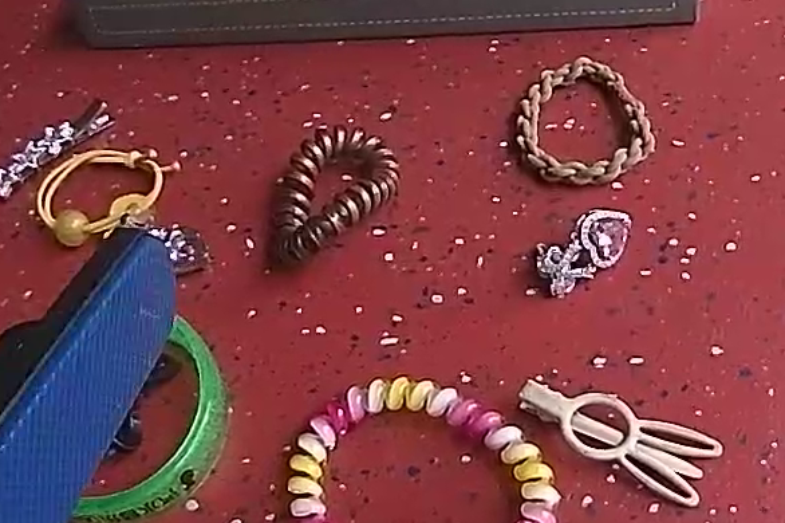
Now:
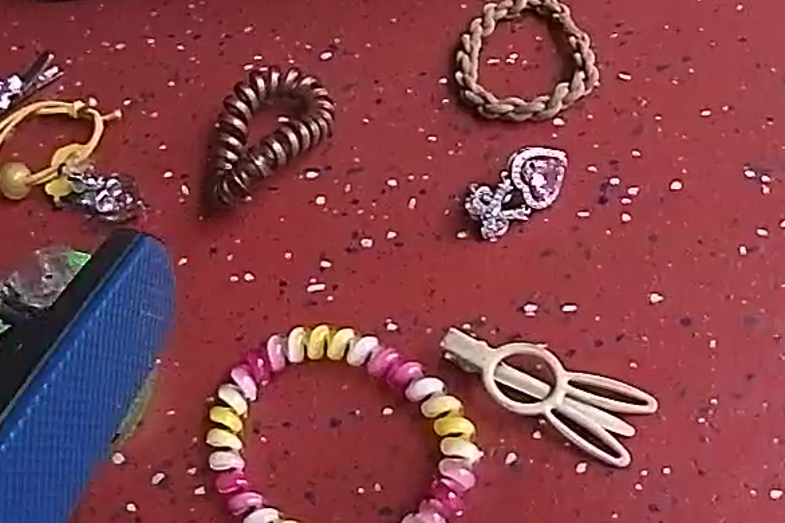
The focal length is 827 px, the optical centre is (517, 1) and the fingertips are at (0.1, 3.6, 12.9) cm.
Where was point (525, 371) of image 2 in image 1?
[599, 420]
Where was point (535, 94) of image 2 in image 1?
[595, 159]
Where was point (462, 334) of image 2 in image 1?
[538, 385]
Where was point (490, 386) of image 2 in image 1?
[568, 434]
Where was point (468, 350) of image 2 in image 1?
[545, 400]
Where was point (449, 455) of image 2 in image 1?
[530, 498]
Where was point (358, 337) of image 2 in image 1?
[437, 388]
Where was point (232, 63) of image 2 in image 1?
[290, 121]
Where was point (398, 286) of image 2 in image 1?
[470, 340]
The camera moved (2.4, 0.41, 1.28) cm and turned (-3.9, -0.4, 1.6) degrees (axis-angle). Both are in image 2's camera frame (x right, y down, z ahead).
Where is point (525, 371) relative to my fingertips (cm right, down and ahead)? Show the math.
In image 1: (599, 420)
Lens distortion: too large to triangulate
Depth by eye ≈ 19.8 cm
Right of the camera ≈ 0.2 cm
Down from the camera ≈ 9.5 cm
Offset = (right, down, depth) - fingertips = (0.2, 9.5, 19.8) - (0.1, 3.6, 12.9) = (0.1, 5.9, 6.9) cm
If I closed now, would that point be between the fingertips? no
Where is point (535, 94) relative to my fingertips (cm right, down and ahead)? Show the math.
In image 1: (595, 159)
Lens distortion: small
Corrected for the turn = (595, 159) rotated by (3.9, 0.4, -1.6) degrees = (604, 99)
Shift in x = 604 - 535 = 69 px
Pixels from centre = 604 - 517 = 87 px
Depth = (focal length * move right - pixels from centre * move ahead) / shift = (827 * 2.4 - 87 * 1.28) / 69 = (1984.8 - 111.36) / 69 = 1873.44 / 69 = 27.2 cm
Right of the camera = (x - centre x) * depth / focal length = (535 - 517) * 27.2 / 827 = 0.6 cm
Down from the camera = (y - centre y) * depth / focal length = (94 - 1) * 27.2 / 827 = 3.1 cm
Offset = (right, down, depth) - fingertips = (0.6, 3.1, 27.2) - (0.1, 3.6, 12.9) = (0.5, -0.5, 14.3) cm
If I closed now, would that point be between the fingertips? no
